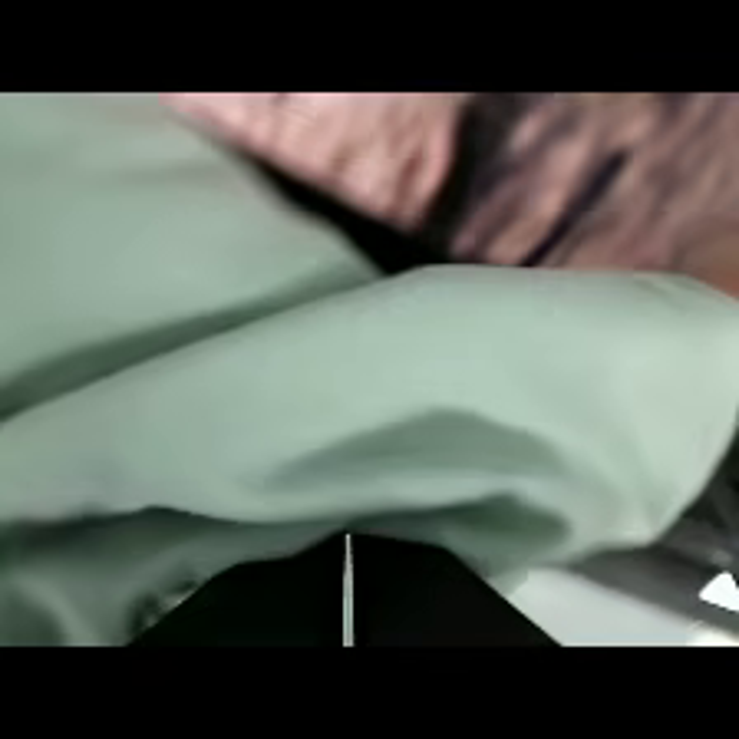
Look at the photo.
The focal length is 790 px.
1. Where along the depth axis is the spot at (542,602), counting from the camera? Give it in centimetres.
26.7 centimetres.
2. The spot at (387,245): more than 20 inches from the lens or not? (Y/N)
N.
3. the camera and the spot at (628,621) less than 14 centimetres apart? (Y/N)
N.
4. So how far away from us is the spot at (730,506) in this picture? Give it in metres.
0.240 metres.
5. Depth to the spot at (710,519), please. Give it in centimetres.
24.3 centimetres.
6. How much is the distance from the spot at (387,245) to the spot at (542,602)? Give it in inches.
5.6 inches.
